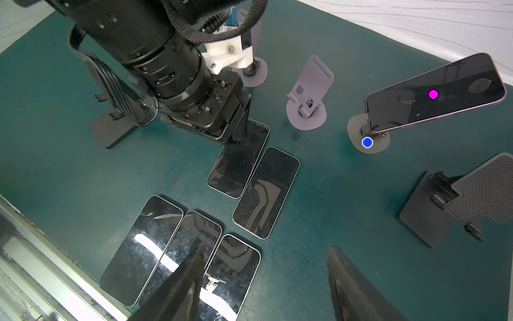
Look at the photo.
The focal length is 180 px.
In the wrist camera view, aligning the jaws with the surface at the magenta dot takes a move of 0.241 m right and 0.043 m up.
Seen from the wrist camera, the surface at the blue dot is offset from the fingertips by 0.206 m right.
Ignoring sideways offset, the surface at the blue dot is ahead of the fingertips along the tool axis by 0.267 m.
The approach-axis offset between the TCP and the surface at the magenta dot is 0.201 m.
